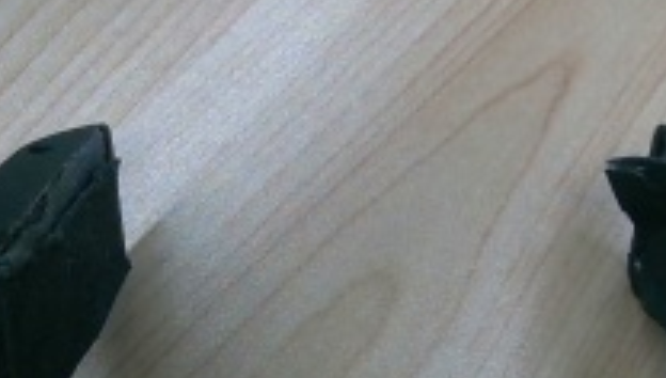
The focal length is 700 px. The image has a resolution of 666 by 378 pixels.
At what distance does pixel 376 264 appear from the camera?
0.340 feet

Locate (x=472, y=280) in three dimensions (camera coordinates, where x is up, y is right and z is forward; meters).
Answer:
(-0.013, 0.021, 0.103)

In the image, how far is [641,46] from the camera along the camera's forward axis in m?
0.12

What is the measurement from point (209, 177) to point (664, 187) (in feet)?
0.21

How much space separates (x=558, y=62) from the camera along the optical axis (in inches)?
4.67

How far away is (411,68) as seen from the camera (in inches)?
4.64

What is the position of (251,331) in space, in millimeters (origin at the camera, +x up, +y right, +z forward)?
(-20, -12, 99)

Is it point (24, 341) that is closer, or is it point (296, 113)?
point (24, 341)

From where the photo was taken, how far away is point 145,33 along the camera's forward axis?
0.12 metres

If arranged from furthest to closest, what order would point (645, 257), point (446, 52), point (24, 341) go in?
point (446, 52)
point (645, 257)
point (24, 341)

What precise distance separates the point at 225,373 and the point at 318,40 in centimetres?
5.8

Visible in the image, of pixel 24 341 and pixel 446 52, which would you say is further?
pixel 446 52

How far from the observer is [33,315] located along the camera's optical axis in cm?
6.6

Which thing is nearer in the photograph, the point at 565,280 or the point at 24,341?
the point at 24,341

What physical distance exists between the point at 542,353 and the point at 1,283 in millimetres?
71

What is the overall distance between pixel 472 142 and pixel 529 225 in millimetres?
16

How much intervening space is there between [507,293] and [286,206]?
3.5 centimetres

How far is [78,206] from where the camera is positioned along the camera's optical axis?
7.7 centimetres

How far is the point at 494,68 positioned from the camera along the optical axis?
0.387 feet

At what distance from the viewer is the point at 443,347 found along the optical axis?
99 millimetres

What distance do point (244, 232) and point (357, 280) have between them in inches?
0.73

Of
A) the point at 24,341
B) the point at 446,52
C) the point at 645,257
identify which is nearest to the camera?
the point at 24,341

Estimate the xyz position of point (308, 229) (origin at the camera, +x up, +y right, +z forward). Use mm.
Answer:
(-6, -4, 106)
